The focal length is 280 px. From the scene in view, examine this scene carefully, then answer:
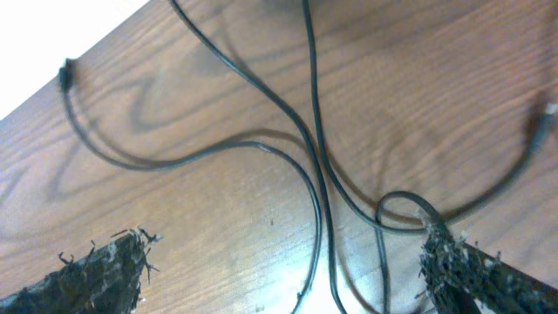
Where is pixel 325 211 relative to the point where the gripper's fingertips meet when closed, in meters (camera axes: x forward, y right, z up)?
(0.140, 0.041, -0.012)

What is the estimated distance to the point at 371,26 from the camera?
0.215 metres

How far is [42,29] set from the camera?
9.33 inches

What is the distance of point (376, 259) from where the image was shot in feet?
0.748

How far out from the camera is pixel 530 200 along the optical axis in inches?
7.82

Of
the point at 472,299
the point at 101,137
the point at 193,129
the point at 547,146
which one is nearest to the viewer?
the point at 472,299

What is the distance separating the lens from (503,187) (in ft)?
0.662

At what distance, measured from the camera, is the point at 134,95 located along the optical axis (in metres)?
0.272

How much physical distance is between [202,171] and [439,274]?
0.705ft

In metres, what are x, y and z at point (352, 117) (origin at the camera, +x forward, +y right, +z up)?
(0.224, 0.060, 0.030)

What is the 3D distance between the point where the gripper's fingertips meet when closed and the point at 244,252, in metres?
0.172

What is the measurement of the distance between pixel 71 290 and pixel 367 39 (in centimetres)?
22.6

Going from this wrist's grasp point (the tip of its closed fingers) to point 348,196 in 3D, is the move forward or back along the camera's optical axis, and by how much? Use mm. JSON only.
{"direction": "forward", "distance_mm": 135}

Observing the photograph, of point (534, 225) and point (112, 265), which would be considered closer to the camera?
point (112, 265)

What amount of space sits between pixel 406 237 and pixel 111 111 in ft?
0.967

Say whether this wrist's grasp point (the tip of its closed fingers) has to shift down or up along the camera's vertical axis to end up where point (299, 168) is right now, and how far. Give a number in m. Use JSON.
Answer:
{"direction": "up", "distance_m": 0.024}

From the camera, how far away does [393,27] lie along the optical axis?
0.694 ft

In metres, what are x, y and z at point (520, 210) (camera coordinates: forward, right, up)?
(0.200, 0.175, -0.039)

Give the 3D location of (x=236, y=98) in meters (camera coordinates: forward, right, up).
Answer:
(0.247, -0.035, 0.050)

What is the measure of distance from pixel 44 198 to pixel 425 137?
0.388 meters

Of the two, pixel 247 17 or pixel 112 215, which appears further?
pixel 112 215

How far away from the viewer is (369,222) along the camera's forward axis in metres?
0.226

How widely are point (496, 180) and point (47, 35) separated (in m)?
0.383

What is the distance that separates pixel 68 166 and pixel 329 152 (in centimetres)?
27.5

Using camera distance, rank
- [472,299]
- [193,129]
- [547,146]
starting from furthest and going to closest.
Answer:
[193,129] → [547,146] → [472,299]

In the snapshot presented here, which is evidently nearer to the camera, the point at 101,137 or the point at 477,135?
the point at 477,135

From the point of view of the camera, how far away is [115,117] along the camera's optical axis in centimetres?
28.0
